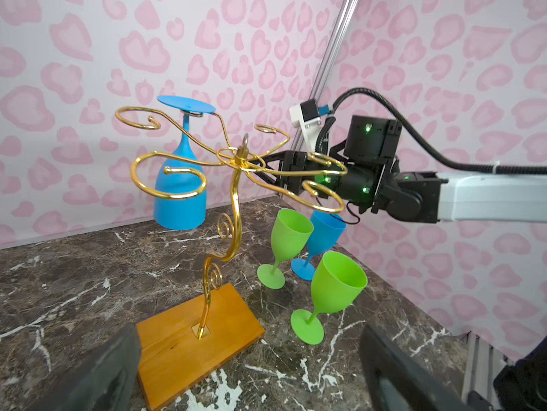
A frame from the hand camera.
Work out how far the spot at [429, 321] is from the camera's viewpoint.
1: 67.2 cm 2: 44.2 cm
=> 1
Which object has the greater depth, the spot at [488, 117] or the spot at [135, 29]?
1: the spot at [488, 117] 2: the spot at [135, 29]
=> 1
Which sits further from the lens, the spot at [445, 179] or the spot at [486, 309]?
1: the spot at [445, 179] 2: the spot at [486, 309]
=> 2
